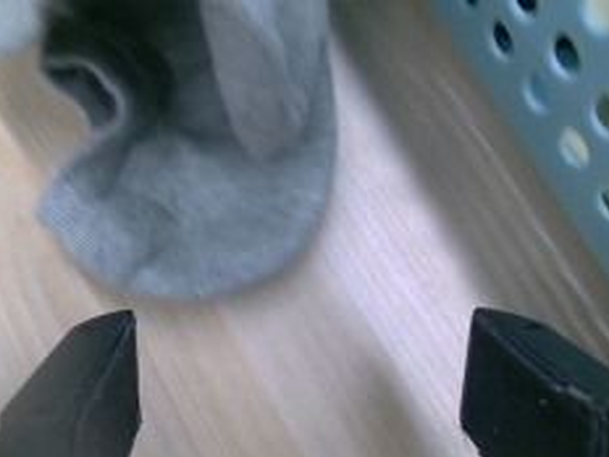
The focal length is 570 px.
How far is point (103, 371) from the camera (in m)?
0.081
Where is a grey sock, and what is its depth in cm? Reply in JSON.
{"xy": [185, 203], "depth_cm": 14.9}
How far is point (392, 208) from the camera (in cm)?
15.0
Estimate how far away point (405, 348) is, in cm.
14.6
